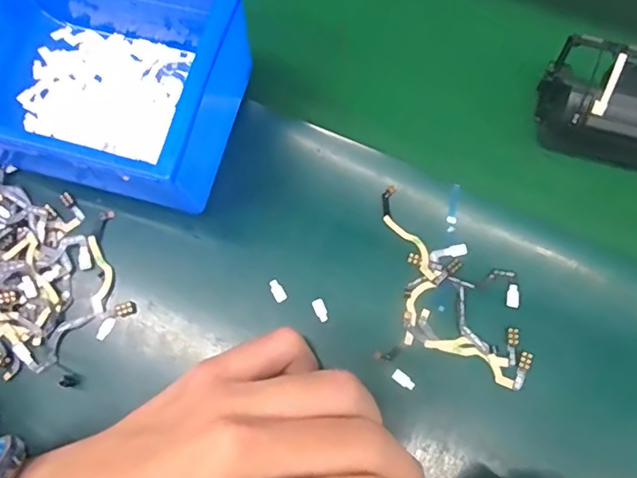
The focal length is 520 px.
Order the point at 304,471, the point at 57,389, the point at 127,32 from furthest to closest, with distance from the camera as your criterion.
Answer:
the point at 127,32
the point at 57,389
the point at 304,471

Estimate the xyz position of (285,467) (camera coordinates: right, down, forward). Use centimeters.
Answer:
(-1.0, 7.2, 16.4)

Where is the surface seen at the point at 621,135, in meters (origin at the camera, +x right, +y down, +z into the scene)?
(0.148, -0.051, 0.253)

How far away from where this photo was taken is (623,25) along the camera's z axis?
51.7 cm

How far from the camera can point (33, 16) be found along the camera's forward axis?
0.893 ft

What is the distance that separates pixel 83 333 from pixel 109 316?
0.014m

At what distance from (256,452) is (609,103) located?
0.222 meters

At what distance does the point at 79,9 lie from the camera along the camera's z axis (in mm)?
287

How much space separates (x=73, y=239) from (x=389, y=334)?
16.1cm

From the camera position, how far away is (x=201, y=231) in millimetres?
255

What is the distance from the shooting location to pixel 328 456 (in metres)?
0.170

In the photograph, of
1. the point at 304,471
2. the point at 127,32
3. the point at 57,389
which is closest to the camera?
the point at 304,471

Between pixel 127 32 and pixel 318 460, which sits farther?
pixel 127 32

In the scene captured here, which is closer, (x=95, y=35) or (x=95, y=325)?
(x=95, y=325)

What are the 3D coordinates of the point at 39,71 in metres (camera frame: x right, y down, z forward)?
(-0.150, -0.090, 0.278)

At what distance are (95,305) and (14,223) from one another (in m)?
0.060

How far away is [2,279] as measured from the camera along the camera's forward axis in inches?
9.77

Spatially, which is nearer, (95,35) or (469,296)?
(469,296)

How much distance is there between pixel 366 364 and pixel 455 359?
4.1 cm

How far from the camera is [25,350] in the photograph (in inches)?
9.56

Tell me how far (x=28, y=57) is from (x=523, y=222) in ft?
0.881

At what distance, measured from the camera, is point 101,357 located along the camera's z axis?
0.803 feet

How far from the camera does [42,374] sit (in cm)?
24.1
